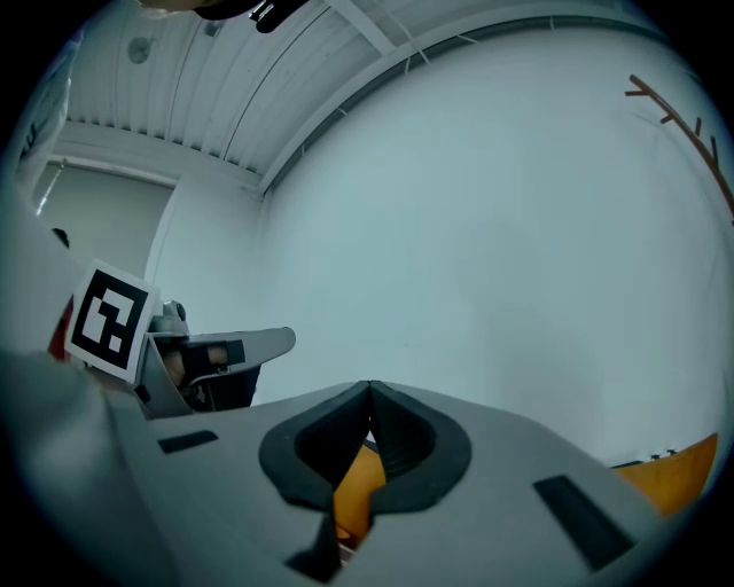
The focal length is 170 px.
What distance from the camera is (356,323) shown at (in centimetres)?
65.5

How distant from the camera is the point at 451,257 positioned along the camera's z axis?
1.546 ft

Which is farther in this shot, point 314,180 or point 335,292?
point 314,180

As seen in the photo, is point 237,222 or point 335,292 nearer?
point 335,292

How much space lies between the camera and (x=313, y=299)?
0.86 m

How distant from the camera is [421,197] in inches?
22.10

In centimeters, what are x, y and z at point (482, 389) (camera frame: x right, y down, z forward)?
(28.0, 23.4, 35.6)

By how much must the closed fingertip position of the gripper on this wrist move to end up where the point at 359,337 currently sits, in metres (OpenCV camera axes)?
(-0.028, 0.106, 0.528)

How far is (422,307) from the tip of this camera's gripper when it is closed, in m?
0.43

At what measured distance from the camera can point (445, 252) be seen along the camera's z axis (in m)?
0.48

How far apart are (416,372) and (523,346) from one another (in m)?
0.29

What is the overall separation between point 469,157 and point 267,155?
2.23m

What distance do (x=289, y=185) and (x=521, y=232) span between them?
190.0cm

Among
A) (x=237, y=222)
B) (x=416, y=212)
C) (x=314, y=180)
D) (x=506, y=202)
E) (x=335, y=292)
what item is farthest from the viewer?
(x=237, y=222)

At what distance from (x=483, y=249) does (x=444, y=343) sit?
0.915 feet

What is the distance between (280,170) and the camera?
1688 mm

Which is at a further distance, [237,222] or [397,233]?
[237,222]

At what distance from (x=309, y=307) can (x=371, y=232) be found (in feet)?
1.63

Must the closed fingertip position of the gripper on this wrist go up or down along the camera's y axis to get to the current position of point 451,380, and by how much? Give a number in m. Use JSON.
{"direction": "down", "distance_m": 0.172}

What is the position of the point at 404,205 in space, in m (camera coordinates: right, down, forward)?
(0.132, -0.335, 0.604)

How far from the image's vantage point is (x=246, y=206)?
1.73m

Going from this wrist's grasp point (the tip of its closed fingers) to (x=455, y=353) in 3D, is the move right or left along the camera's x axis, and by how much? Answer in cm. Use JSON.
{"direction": "right", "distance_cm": 23.5}

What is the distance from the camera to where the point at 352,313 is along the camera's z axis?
676mm

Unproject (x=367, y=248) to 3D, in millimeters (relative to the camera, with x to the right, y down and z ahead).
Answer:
(-6, -188, 684)

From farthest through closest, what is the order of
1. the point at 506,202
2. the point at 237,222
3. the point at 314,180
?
the point at 237,222
the point at 314,180
the point at 506,202

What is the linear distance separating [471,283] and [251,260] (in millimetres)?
2067

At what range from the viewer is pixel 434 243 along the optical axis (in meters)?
0.51
